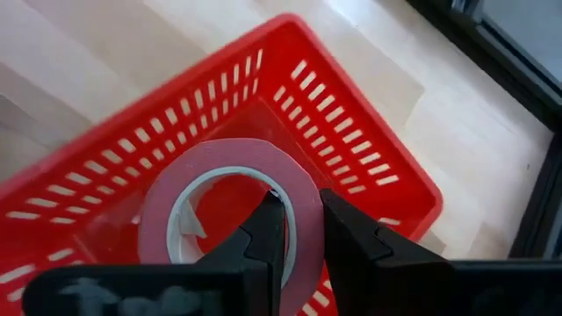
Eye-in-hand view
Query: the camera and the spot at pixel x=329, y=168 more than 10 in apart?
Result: no
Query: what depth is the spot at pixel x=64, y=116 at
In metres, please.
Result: 0.143 m from the camera.
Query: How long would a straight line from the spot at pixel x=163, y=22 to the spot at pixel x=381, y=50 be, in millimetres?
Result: Roughly 143 mm.
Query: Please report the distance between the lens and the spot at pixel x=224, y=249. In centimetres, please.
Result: The spot at pixel x=224, y=249 sits about 6.4 cm away.
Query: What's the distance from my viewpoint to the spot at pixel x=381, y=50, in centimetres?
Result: Roughly 19.9 cm.
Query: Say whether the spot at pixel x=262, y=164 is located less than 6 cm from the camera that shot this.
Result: no
